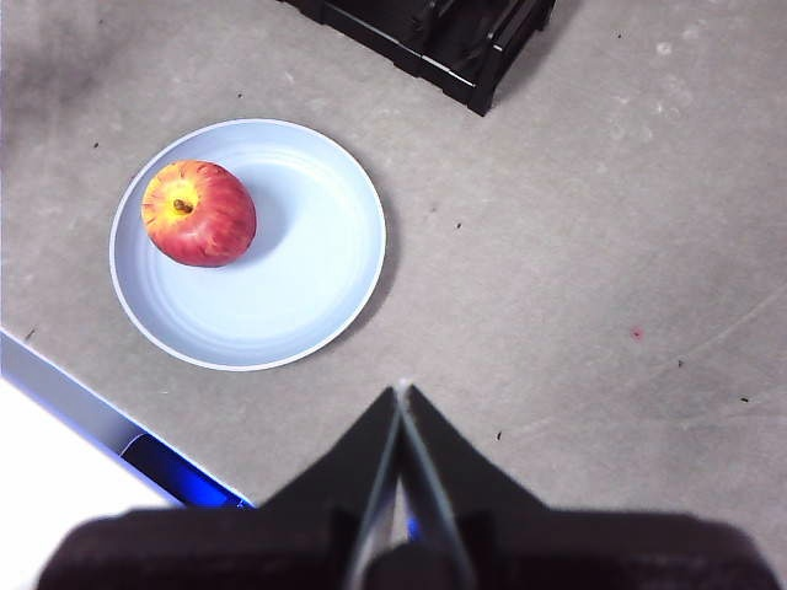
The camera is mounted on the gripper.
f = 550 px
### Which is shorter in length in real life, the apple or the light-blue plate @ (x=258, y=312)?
the apple

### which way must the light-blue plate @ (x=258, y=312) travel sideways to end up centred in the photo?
right

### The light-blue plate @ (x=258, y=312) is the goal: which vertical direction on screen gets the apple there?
down

